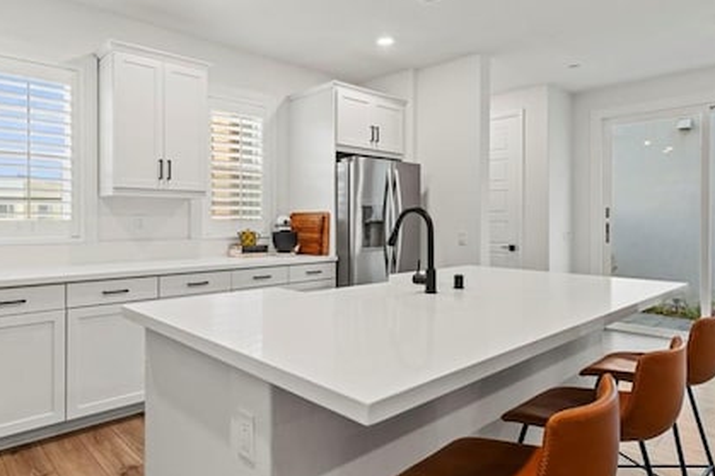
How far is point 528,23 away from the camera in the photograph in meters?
3.87

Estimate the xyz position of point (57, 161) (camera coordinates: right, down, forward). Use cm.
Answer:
(-200, -51, 321)

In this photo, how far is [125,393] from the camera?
2.99m

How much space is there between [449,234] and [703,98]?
2.89 meters

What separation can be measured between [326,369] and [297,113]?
12.6 feet

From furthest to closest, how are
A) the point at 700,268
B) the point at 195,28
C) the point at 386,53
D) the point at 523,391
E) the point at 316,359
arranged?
the point at 700,268 → the point at 386,53 → the point at 195,28 → the point at 523,391 → the point at 316,359

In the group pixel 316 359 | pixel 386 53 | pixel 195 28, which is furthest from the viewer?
pixel 386 53

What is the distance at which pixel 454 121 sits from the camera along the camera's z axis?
467 centimetres

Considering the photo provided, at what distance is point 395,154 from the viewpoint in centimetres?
486

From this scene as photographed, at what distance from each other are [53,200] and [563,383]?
3.20 m

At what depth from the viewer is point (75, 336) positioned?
9.01 feet

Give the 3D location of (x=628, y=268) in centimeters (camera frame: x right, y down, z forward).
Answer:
(296, 33, 585)

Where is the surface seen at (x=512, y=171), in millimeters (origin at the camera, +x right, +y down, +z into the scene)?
(1735, -758, 5889)

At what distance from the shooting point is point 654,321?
5848 millimetres

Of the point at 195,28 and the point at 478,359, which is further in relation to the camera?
the point at 195,28

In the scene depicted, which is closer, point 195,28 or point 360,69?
point 195,28

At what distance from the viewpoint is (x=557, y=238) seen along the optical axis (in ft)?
19.0

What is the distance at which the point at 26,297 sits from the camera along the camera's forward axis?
2.56 metres

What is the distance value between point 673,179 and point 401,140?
115 inches

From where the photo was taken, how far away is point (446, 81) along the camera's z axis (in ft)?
15.6

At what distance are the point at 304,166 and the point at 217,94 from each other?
0.96m

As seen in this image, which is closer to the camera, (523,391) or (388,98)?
(523,391)

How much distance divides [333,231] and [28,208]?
7.29 ft
